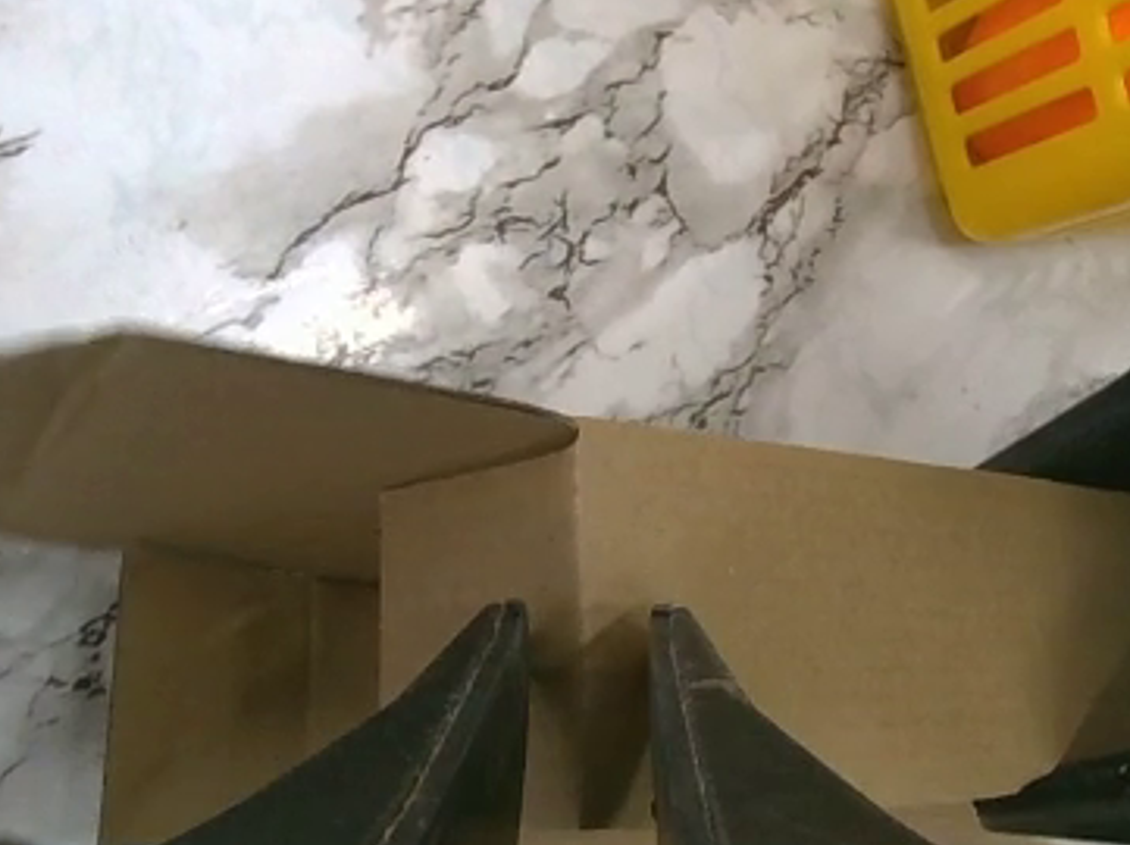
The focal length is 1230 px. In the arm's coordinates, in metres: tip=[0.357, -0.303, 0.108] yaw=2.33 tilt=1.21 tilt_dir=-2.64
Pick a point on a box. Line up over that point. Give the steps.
Box: at (953, 630)
Going straight down, the gripper lands at: (585, 635)
Error right in the picture ≈ 0.062 m
Error up in the picture ≈ 0.006 m
Picture right, in the arm's axes = (cos(yaw), sin(yaw)) = (cos(2.33), sin(2.33)) = (-0.688, 0.725)
Picture up, in the arm's axes = (-sin(yaw), cos(yaw)) = (-0.725, -0.688)
Move = error right × picture right + error up × picture up = 0.062 × (-0.688, 0.725) + 0.006 × (-0.725, -0.688) = (-0.047, 0.041) m
Target = tip + move = (0.357, -0.303) + (-0.047, 0.041) = (0.310, -0.262) m
Distance to move = √((-0.047)² + 0.041²) = 0.062 m
Already lined up (within 0.02 m)? 0.062 ≥ 0.02, so no
